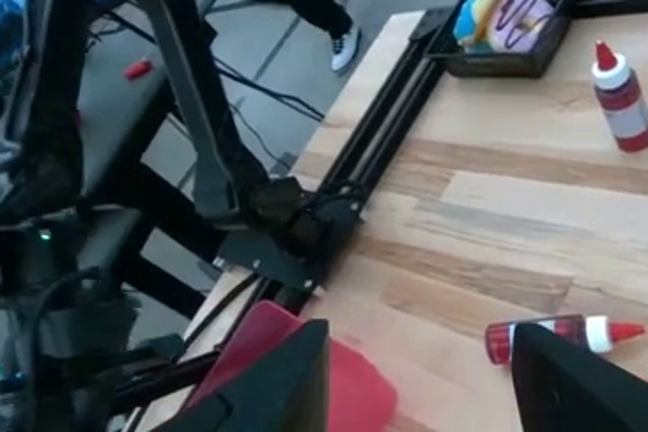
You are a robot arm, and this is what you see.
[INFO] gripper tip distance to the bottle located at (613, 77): 44.0 cm
